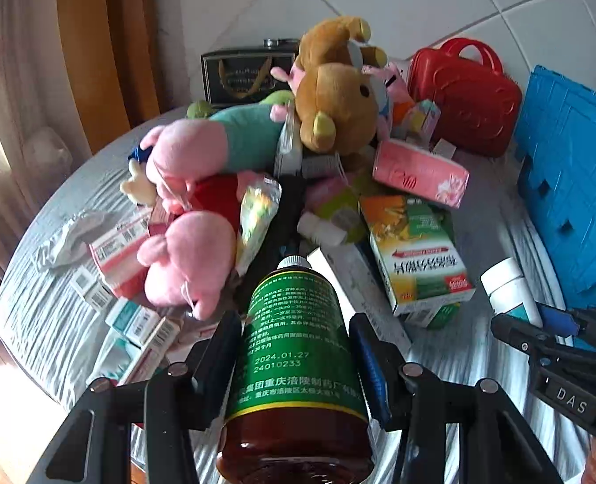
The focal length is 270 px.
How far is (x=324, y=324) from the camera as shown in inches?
3.87

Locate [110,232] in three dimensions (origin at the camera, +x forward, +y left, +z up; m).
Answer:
(0.283, 0.235, 0.014)

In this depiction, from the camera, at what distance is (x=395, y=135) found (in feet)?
1.321

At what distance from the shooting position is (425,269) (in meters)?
0.225

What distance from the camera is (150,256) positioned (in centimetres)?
21.1

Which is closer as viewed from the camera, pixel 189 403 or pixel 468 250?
pixel 189 403

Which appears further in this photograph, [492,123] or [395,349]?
[492,123]

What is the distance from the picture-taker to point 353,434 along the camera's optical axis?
0.197ft

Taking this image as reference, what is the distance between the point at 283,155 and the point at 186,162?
0.317 ft

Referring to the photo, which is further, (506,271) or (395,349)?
(506,271)

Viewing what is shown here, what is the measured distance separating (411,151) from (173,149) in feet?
0.830

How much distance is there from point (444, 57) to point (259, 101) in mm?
486

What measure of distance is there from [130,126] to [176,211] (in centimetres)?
75.9

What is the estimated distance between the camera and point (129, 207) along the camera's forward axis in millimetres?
392

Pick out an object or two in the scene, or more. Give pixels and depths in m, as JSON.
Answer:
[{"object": "brown syrup bottle", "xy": [294, 449], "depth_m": 0.054}, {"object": "white bottle", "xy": [510, 286], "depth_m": 0.144}]

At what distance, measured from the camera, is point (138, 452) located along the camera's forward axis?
6.22 inches

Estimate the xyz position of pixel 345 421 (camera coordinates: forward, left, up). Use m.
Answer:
(0.063, -0.014, -0.050)

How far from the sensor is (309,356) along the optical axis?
3.20 inches
